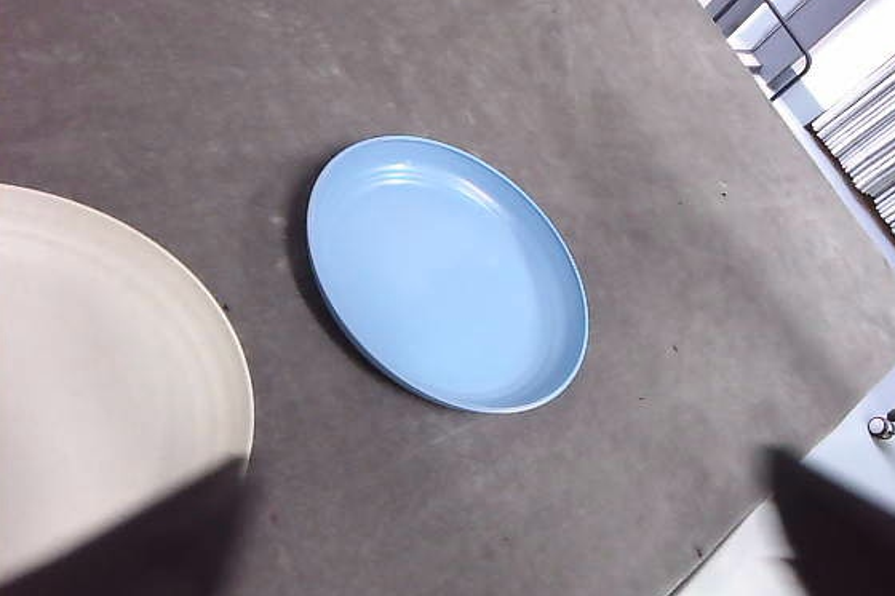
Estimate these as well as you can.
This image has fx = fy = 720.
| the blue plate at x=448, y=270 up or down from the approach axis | Down. |
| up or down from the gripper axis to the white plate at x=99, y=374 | Down. |
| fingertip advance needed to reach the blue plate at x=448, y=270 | 13.2 inches. |
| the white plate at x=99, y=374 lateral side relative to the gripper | Left. |
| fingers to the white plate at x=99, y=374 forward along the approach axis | 7.1 inches. |
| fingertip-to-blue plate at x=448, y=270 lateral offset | 1.6 inches left. |
